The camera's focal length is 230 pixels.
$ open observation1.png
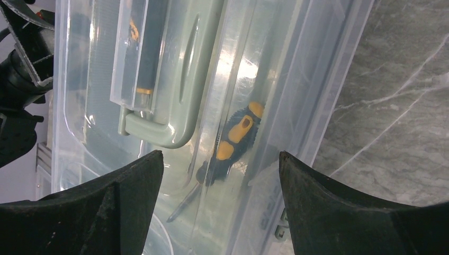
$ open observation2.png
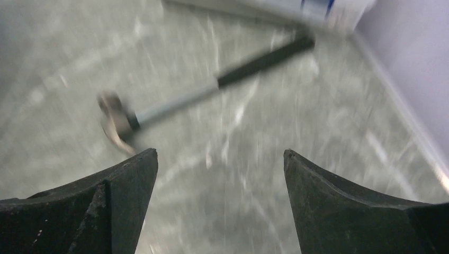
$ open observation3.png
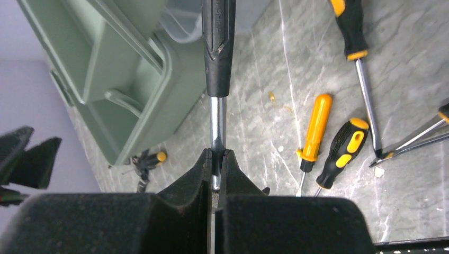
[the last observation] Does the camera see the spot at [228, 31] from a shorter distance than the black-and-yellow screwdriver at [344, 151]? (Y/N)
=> Y.
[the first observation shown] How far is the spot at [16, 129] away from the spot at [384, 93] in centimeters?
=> 46.8 cm.
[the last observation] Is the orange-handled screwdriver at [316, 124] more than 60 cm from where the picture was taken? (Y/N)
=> N.
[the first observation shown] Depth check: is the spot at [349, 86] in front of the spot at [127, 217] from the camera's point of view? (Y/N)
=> N.
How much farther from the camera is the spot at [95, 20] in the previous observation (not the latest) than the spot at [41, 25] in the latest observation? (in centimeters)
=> 5.6 cm.
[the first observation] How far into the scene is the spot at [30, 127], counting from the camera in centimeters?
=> 32.1 cm.
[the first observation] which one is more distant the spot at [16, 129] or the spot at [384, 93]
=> The spot at [16, 129].
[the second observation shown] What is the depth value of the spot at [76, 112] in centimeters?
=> 23.7 cm.
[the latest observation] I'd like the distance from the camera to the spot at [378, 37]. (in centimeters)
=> 20.8 cm.
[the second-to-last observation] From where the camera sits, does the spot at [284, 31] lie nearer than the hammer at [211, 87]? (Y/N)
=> N.
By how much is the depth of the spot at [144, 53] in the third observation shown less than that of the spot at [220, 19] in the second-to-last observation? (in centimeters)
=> 9.0 cm.
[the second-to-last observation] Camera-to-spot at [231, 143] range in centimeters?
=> 22.0 cm.
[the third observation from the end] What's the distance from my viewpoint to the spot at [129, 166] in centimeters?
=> 11.1 cm.
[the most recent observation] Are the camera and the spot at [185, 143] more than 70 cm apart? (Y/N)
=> N.
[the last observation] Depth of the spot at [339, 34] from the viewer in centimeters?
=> 22.6 cm.
